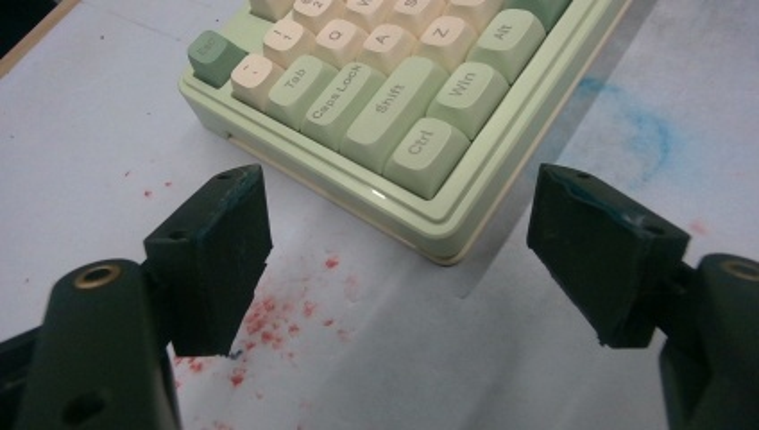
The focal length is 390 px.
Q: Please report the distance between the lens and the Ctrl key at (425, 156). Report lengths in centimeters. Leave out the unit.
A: 11.2
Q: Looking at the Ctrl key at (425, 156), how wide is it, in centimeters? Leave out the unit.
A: 1.7
